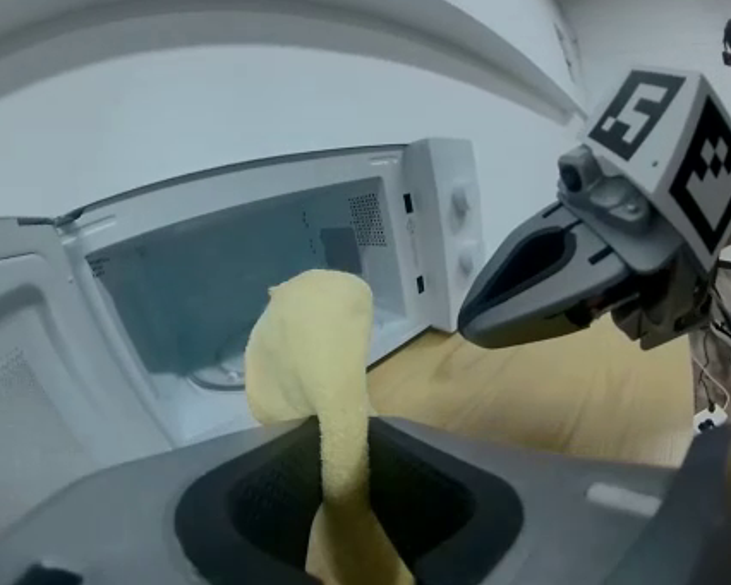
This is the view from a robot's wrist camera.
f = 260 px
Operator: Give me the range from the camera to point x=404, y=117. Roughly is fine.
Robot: about 651 millimetres
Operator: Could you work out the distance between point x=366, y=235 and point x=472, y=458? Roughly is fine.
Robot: about 293 millimetres
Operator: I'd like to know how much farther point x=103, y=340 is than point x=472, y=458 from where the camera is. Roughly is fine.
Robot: about 68 millimetres
